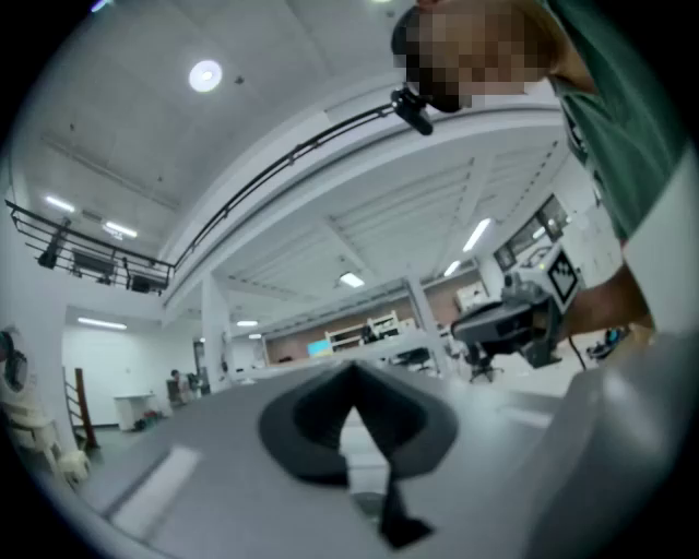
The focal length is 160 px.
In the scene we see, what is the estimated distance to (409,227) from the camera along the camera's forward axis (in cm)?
246.5

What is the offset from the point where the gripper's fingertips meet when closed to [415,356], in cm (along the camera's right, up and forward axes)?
(171.2, -195.1, 385.8)

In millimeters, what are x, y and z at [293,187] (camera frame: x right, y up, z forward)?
(-527, 864, 1339)

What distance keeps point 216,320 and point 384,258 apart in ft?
9.722

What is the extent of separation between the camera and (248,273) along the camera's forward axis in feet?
8.083

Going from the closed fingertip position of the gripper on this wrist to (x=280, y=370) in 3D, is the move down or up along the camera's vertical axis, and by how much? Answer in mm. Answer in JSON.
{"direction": "down", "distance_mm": 670}

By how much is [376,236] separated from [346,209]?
2.635 feet

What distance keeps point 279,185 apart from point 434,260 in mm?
4102

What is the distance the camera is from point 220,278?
1.760 m

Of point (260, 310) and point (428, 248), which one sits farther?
point (260, 310)

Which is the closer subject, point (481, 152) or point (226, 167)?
point (481, 152)

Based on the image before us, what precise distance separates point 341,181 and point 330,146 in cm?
39.5

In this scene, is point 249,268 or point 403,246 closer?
point 249,268

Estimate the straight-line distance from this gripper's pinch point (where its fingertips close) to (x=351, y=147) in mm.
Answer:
1548

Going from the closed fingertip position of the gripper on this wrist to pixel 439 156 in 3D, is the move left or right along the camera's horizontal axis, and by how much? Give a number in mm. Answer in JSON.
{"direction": "right", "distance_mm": 728}

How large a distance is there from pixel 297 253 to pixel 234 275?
1.180 m

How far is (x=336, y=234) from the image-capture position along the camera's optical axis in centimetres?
189.1

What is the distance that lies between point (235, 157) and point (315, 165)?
2801mm

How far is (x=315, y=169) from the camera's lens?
1248 mm

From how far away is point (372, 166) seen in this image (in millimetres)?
1088

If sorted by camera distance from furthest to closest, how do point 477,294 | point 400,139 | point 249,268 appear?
1. point 477,294
2. point 249,268
3. point 400,139

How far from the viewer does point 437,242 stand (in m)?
3.244

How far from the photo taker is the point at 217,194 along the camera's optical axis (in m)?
2.864

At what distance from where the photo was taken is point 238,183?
2.673 metres

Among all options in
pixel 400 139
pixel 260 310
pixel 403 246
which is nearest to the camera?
pixel 400 139

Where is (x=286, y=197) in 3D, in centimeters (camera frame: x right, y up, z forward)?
(-59.2, 78.0, 136.4)

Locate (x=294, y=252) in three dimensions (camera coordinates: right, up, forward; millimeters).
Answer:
(-830, 420, 2323)
